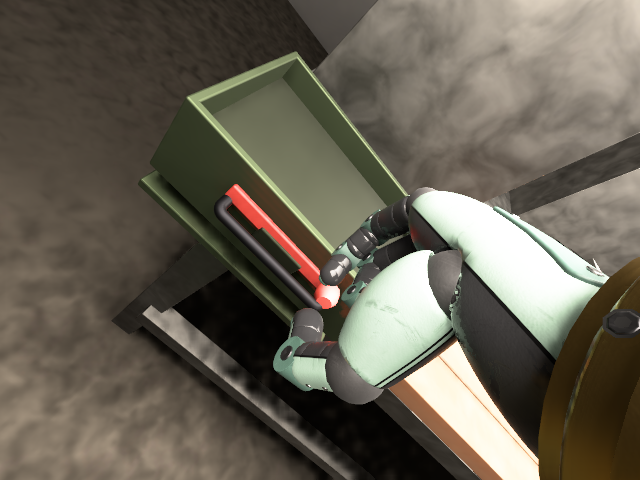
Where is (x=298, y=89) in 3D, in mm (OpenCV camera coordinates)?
(-25, -175, 363)

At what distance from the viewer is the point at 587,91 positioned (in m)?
0.320

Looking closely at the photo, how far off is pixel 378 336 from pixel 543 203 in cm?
145.1

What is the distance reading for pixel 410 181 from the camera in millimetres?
453

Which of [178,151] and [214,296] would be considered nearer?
[178,151]

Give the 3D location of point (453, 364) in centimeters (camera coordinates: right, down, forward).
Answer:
(21.4, 20.0, 50.2)

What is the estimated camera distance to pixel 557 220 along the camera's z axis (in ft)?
4.058

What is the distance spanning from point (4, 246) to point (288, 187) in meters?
0.861

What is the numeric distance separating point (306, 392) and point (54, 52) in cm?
142.4

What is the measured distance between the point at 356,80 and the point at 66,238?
87.8cm

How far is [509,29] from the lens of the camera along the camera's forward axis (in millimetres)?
314

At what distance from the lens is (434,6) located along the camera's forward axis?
325mm

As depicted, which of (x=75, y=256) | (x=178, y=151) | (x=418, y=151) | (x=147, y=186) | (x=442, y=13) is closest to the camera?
(x=178, y=151)

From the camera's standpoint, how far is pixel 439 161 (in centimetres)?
42.0

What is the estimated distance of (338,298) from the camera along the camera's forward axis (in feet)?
0.916

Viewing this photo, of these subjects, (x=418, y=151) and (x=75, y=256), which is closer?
(x=418, y=151)

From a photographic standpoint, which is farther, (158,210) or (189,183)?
(158,210)

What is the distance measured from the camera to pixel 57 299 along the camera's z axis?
2.573ft

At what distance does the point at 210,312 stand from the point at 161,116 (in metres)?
0.759

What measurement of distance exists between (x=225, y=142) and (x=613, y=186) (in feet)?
4.599

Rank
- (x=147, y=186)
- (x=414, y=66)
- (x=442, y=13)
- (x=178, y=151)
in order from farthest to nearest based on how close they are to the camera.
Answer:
(x=414, y=66), (x=442, y=13), (x=147, y=186), (x=178, y=151)

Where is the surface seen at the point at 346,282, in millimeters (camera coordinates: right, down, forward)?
(23, 37, 275)

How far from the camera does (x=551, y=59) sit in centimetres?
31.5
